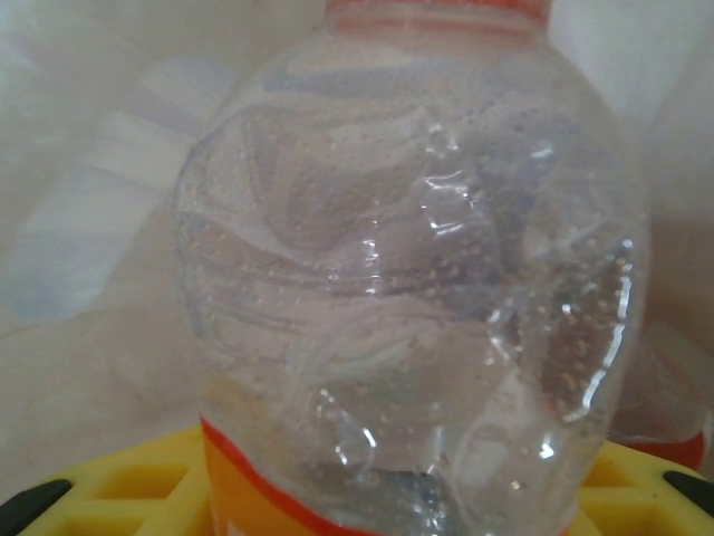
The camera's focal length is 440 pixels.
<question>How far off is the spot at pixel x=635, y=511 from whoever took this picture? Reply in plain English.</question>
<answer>It's 5.8 cm away.</answer>
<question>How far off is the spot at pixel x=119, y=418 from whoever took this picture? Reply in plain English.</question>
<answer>It's 14.9 cm away.</answer>
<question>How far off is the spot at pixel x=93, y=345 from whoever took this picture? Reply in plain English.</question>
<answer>It's 13.7 cm away.</answer>
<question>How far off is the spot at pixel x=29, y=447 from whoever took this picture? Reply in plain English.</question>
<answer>It's 12.2 cm away.</answer>
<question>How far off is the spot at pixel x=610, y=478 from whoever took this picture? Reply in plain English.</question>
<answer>It's 6.4 cm away.</answer>
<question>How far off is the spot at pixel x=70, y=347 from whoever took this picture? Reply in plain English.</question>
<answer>It's 13.1 cm away.</answer>
